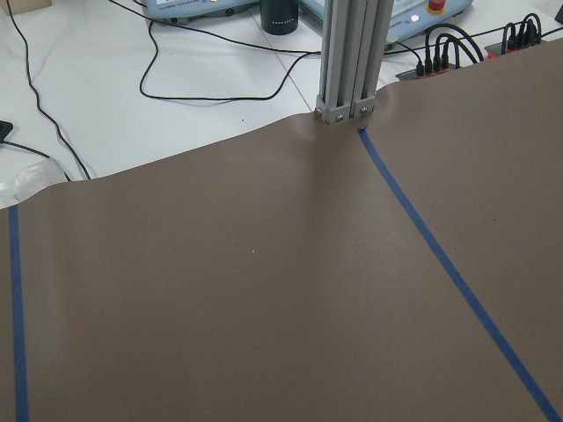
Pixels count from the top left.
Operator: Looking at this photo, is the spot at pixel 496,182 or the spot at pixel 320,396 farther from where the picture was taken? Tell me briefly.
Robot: The spot at pixel 496,182 is further away.
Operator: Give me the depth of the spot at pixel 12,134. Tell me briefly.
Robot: It's about 65.1 centimeters away.
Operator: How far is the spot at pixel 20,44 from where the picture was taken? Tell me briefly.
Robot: About 77.9 centimeters.
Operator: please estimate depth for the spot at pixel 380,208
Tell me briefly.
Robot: 43.4 centimeters, roughly.
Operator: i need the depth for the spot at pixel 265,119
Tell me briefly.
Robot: Close to 65.1 centimeters.
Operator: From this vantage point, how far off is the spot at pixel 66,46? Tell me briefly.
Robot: The camera is 76.9 centimeters from the spot at pixel 66,46.
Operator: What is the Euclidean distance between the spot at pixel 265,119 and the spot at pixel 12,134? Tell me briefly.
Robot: Roughly 40.5 centimeters in a straight line.
